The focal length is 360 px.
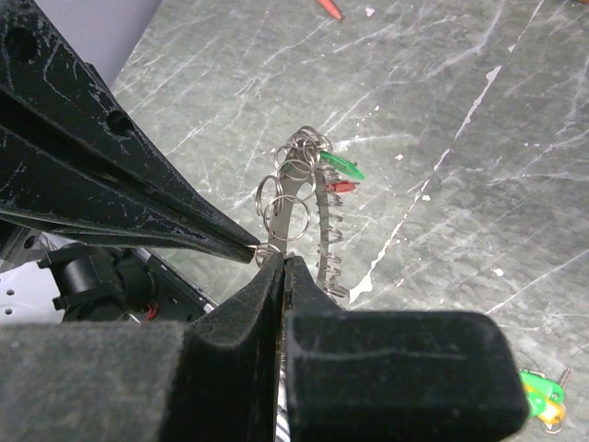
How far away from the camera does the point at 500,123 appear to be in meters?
0.410

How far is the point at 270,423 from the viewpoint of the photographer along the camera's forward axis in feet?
0.265

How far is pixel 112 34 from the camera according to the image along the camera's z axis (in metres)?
0.582

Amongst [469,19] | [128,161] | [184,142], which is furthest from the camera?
[184,142]

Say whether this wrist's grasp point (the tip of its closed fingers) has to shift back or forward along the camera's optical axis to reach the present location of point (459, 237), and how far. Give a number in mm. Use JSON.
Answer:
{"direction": "forward", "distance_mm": 257}

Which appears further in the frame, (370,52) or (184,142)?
(184,142)

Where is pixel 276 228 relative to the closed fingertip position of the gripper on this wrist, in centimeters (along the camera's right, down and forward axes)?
(-0.9, -1.2, 2.8)

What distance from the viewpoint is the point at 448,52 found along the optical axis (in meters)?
0.438

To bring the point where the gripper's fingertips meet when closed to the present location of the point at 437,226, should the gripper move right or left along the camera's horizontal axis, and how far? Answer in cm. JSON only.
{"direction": "right", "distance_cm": 16.0}

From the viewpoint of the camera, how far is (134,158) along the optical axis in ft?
0.386

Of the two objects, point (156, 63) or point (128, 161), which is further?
point (156, 63)

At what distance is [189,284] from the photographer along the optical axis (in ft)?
1.623

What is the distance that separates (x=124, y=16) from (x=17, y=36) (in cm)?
61.6

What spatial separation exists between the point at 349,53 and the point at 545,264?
343 millimetres

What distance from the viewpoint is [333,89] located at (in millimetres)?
474

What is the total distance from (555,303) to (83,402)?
449 millimetres

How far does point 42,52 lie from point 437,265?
0.400 m

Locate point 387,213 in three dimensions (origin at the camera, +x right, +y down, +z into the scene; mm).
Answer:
(103, -6, 433)

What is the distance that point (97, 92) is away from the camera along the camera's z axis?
10.2 cm

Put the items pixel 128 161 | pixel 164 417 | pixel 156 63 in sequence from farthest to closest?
pixel 156 63
pixel 128 161
pixel 164 417

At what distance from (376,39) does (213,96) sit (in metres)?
0.239

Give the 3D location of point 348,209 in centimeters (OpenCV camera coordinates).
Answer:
(5.8, -1.1, 44.7)

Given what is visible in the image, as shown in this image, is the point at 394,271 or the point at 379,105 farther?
the point at 379,105

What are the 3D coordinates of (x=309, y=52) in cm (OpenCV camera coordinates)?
(1.1, -22.5, 49.1)

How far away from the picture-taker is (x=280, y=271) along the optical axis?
12.5cm

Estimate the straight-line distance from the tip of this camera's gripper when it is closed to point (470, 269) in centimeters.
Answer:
31.6
